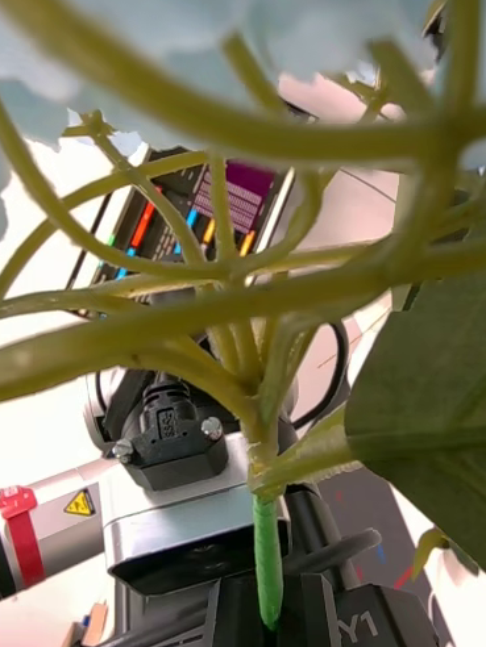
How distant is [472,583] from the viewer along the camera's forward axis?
22.64 inches

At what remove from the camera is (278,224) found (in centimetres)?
214.3

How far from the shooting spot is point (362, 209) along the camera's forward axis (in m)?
2.401

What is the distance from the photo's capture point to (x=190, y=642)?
150mm

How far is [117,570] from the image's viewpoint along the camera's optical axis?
0.603 feet

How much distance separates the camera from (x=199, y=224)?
1.970m

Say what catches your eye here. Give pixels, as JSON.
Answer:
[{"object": "blue flower", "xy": [254, 71]}]

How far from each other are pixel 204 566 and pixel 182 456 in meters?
0.043

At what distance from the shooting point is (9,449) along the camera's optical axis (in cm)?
260.3

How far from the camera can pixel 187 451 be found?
0.212 m

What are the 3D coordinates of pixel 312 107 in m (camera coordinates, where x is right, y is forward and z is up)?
(0.292, 2.162, 0.903)

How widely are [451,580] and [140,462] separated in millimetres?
550

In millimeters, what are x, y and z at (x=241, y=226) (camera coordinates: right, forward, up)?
(-4, 2083, 386)
